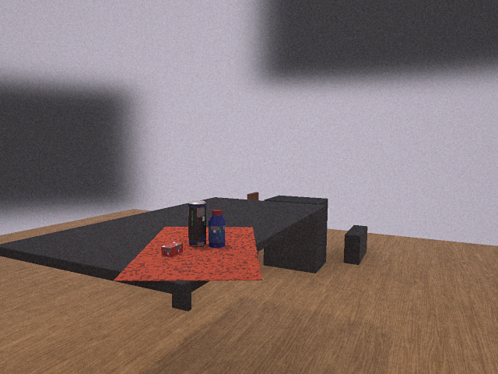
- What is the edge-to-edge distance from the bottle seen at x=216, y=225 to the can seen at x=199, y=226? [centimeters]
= 0.8
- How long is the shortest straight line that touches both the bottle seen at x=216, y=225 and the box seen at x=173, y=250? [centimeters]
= 8.8
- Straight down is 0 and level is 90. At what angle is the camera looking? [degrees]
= 84
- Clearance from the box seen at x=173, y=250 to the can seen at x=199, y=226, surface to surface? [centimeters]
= 5.1
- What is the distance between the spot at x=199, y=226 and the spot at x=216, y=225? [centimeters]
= 5.1
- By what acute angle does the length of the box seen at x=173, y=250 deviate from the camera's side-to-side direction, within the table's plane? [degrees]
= 66
